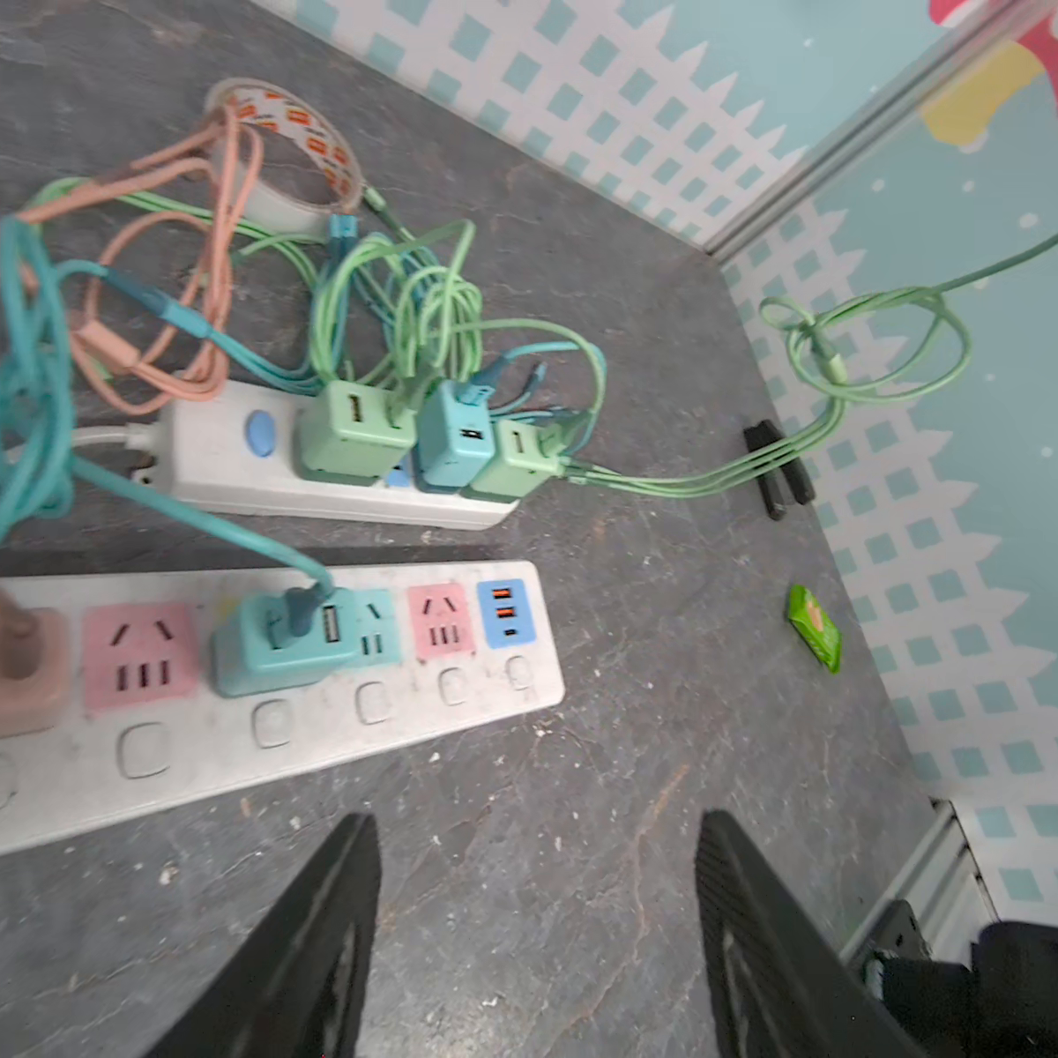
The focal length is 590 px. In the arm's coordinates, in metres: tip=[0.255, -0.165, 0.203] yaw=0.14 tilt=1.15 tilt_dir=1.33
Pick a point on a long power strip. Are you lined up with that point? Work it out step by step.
Long power strip: at (115, 795)
Spot straight below the gripper: (211, 876)
Offset right in the picture ≈ -0.041 m
Offset up in the picture ≈ 0.020 m
Picture right, in the arm's axes = (cos(yaw), sin(yaw)) = (cos(0.14), sin(0.14)) = (0.990, 0.140)
Picture up, in the arm's axes = (-sin(yaw), cos(yaw)) = (-0.140, 0.990)
Move = offset right * picture right + offset up * picture up = -0.041 * (0.990, 0.140) + 0.020 * (-0.140, 0.990) = (-0.043, 0.014) m
Goal = tip + move = (0.255, -0.165) + (-0.043, 0.014) = (0.212, -0.151) m
Length of the move = sqrt((-0.043)^2 + 0.014^2) = 0.045 m
Lined up (within 0.02 m)? 0.045 >= 0.02, so no
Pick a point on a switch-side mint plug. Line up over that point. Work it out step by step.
Switch-side mint plug: at (348, 429)
Spot straight below the gripper: (211, 876)
Offset right in the picture ≈ -0.003 m
Offset up in the picture ≈ 0.148 m
Picture right, in the arm's axes = (cos(yaw), sin(yaw)) = (cos(0.14), sin(0.14)) = (0.990, 0.140)
Picture up, in the arm's axes = (-sin(yaw), cos(yaw)) = (-0.140, 0.990)
Move = offset right * picture right + offset up * picture up = -0.003 * (0.990, 0.140) + 0.148 * (-0.140, 0.990) = (-0.024, 0.146) m
Goal = tip + move = (0.255, -0.165) + (-0.024, 0.146) = (0.231, -0.019) m
Length of the move = sqrt((-0.024)^2 + 0.146^2) = 0.148 m
Already lined up (within 0.02 m)? 0.148 >= 0.02, so no
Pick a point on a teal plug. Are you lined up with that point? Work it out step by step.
Teal plug: at (282, 641)
Spot straight below the gripper: (211, 876)
Offset right in the picture ≈ -0.015 m (measured in the arm's xy plane; from this camera angle, the point appears right of the landing spot)
Offset up in the picture ≈ 0.059 m
Picture right, in the arm's axes = (cos(yaw), sin(yaw)) = (cos(0.14), sin(0.14)) = (0.990, 0.140)
Picture up, in the arm's axes = (-sin(yaw), cos(yaw)) = (-0.140, 0.990)
Move = offset right * picture right + offset up * picture up = -0.015 * (0.990, 0.140) + 0.059 * (-0.140, 0.990) = (-0.023, 0.056) m
Goal = tip + move = (0.255, -0.165) + (-0.023, 0.056) = (0.232, -0.109) m
Length of the move = sqrt((-0.023)^2 + 0.056^2) = 0.061 m
Lined up (within 0.02 m)? 0.061 >= 0.02, so no
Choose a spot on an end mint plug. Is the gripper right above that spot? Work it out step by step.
End mint plug: at (516, 460)
Spot straight below the gripper: (211, 876)
Offset right in the picture ≈ 0.084 m
Offset up in the picture ≈ 0.173 m
Picture right, in the arm's axes = (cos(yaw), sin(yaw)) = (cos(0.14), sin(0.14)) = (0.990, 0.140)
Picture up, in the arm's axes = (-sin(yaw), cos(yaw)) = (-0.140, 0.990)
Move = offset right * picture right + offset up * picture up = 0.084 * (0.990, 0.140) + 0.173 * (-0.140, 0.990) = (0.059, 0.183) m
Goal = tip + move = (0.255, -0.165) + (0.059, 0.183) = (0.314, 0.018) m
Length of the move = sqrt(0.059^2 + 0.183^2) = 0.192 m
Lined up (within 0.02 m)? 0.192 >= 0.02, so no
